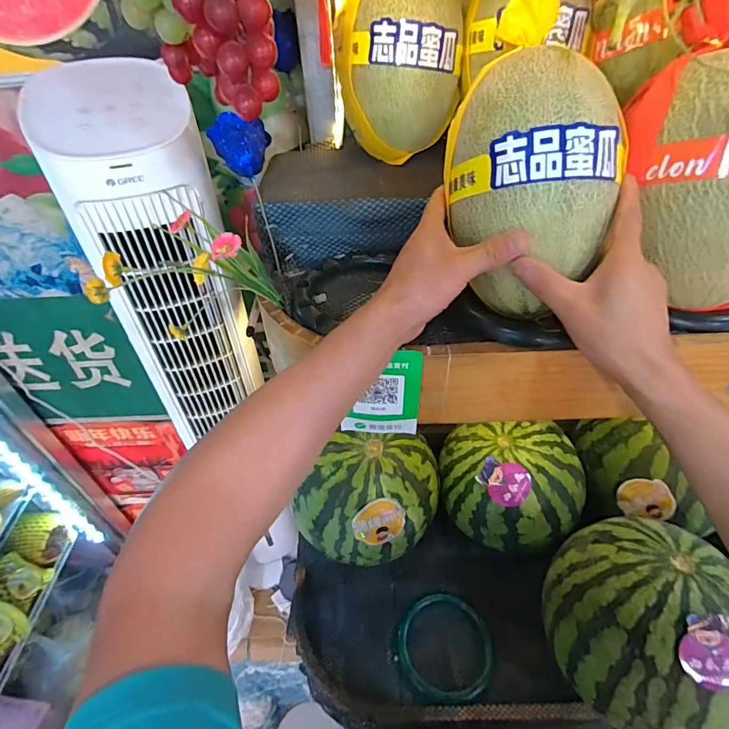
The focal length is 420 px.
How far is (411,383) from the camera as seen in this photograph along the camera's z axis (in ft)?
1.288

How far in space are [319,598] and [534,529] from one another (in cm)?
36.4

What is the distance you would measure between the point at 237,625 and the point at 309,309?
0.765 m

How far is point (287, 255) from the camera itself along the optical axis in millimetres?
490

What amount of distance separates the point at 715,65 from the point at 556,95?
0.137 metres

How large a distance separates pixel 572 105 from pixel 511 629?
698mm

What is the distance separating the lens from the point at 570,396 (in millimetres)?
414

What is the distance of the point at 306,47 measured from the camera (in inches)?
20.28

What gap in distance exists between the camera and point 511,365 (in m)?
0.386

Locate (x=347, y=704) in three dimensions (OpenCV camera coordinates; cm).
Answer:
(-2.3, 47.6, 59.3)

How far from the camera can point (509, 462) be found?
574 mm

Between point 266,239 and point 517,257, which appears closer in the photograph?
point 517,257

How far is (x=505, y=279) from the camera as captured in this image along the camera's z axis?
363mm

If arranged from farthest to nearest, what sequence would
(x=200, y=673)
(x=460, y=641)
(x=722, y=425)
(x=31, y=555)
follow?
(x=31, y=555)
(x=460, y=641)
(x=722, y=425)
(x=200, y=673)

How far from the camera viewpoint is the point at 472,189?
1.164ft

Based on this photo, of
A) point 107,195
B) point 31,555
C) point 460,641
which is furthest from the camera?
point 31,555

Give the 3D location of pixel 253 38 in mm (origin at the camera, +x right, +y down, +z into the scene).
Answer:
(-72, -211, 274)

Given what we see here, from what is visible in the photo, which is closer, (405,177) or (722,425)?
(722,425)

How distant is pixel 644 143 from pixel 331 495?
1.631ft

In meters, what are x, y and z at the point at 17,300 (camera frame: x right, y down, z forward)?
(-0.689, -0.126, 0.842)

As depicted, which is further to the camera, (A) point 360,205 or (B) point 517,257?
(A) point 360,205

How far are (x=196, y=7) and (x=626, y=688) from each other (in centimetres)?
72.1

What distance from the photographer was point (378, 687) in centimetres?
62.1
